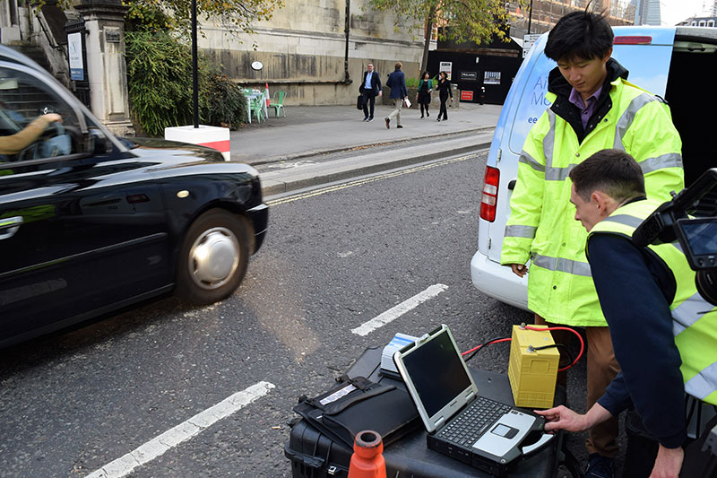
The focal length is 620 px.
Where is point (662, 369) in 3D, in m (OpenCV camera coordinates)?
(0.85, 0.36, 1.74)

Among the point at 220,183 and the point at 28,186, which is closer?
the point at 28,186

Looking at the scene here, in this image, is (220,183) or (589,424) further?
(220,183)

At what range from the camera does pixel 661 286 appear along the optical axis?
1801 millimetres

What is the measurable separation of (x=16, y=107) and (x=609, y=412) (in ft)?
11.7

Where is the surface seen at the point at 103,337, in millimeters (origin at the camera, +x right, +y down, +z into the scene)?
(-1707, 660, 4156)

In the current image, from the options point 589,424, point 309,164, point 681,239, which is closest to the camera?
point 681,239

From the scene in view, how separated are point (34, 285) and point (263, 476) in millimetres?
1707

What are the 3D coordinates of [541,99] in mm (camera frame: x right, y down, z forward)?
(1111, -847, 3762)

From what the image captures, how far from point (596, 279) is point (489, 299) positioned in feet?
10.1

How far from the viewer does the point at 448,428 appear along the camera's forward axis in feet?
8.20

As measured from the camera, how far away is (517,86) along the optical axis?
12.6ft

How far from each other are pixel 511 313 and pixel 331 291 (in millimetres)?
1448

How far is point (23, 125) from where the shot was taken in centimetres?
368

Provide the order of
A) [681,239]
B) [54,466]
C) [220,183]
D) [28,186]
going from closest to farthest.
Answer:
[681,239], [54,466], [28,186], [220,183]

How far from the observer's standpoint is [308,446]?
8.23 ft

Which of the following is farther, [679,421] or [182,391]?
[182,391]

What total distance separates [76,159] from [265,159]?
25.3 ft

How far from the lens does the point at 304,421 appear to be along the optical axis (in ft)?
8.52

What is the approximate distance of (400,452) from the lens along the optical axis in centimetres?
242

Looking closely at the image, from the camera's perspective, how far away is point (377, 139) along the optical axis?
15039 millimetres

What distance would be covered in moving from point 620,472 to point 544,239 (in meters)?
1.14

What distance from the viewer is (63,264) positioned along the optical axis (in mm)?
3562
